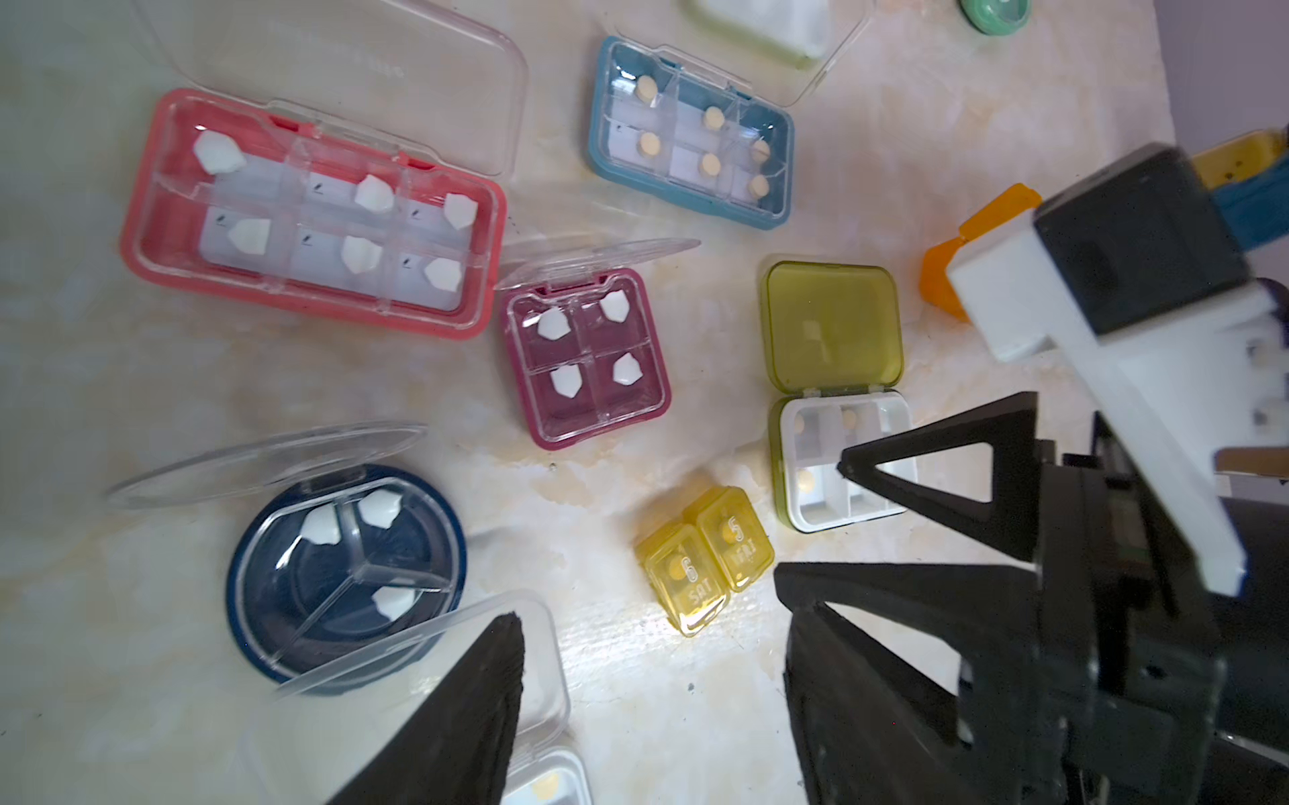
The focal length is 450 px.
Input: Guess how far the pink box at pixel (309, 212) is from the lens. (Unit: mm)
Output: 171
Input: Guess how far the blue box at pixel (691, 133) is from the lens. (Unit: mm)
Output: 240
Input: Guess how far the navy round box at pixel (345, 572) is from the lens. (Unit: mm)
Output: 162
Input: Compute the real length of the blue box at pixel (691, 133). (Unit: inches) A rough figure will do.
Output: 5
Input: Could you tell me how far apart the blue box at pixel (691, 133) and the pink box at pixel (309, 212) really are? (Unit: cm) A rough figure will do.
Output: 18
